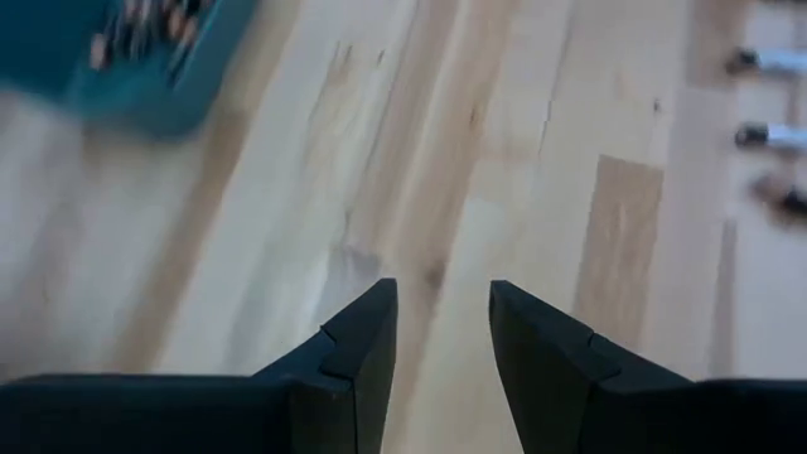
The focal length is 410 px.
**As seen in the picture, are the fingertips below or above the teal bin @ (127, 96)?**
Below.

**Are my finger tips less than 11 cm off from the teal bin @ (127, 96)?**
No.

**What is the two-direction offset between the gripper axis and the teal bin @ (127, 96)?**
Left by 17.9 cm, up by 4.9 cm.

